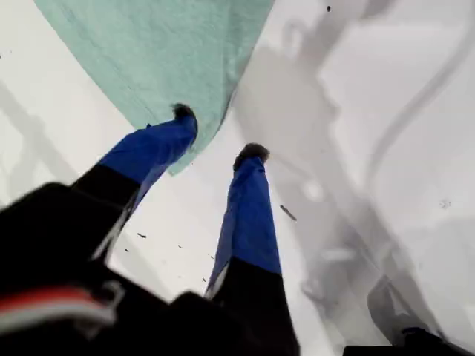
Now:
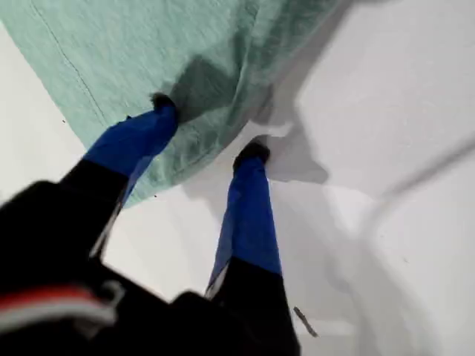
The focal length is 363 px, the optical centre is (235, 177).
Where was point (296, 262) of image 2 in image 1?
[295, 173]
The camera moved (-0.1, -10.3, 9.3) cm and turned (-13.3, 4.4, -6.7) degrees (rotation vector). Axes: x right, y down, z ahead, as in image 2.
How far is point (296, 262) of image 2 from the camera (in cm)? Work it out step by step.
In image 1: (295, 173)
Lens distortion: small
With the camera's turn undone = (295, 173) rotated by (13.3, -4.4, 6.7) degrees = (273, 93)
Shift in y = 93 - 262 = -169 px
Pixels from centre = 93 - 177 = -84 px
Depth = (focal length * move down - pixels from centre * move ahead) / shift = (363 * (-10.3) - (-84) * 9.3) / (-169) = (-3738.9 - (-781.2)) / (-169) = -2957.7 / (-169) = 17.5 cm
